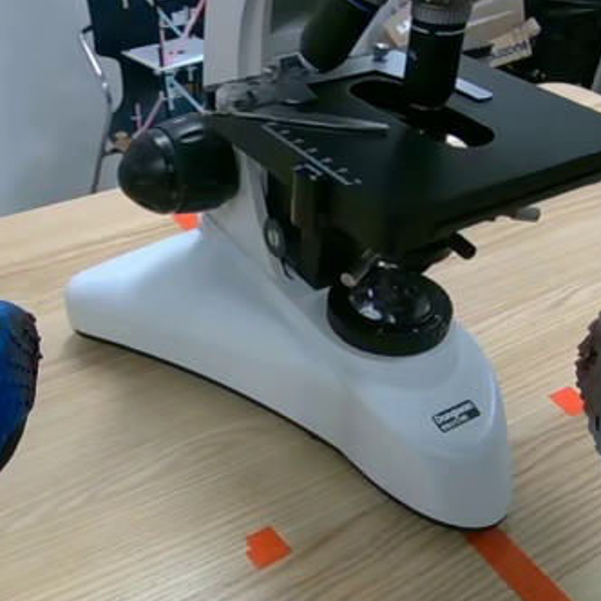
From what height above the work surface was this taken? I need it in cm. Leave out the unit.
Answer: 31
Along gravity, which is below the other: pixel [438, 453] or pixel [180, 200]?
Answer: pixel [438, 453]
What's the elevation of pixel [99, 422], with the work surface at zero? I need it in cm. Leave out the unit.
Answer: 0
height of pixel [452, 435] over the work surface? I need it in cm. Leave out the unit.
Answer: 5
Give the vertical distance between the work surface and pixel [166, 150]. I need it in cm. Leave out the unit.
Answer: 14
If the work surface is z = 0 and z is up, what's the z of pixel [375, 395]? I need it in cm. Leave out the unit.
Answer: 6
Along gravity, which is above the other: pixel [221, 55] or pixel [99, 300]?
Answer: pixel [221, 55]
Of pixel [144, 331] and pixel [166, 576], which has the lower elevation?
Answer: pixel [166, 576]
